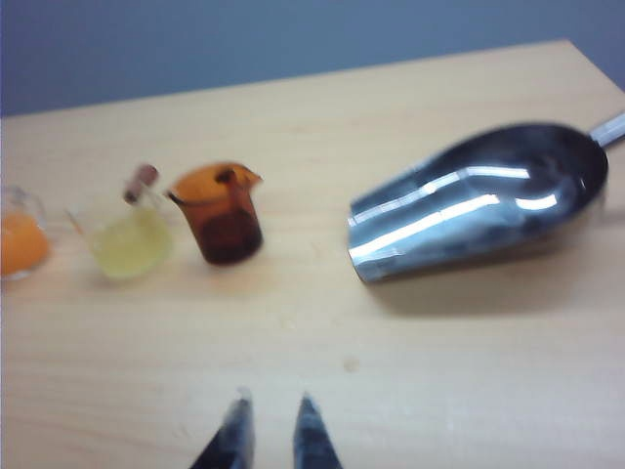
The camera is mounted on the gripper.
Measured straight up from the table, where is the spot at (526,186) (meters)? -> 0.034
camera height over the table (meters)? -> 0.205
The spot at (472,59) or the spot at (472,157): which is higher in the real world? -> spot at (472,157)
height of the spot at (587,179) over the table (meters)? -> 0.045
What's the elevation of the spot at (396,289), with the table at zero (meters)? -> 0.000
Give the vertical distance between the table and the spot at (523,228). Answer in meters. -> 0.033
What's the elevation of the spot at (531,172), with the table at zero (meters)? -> 0.038
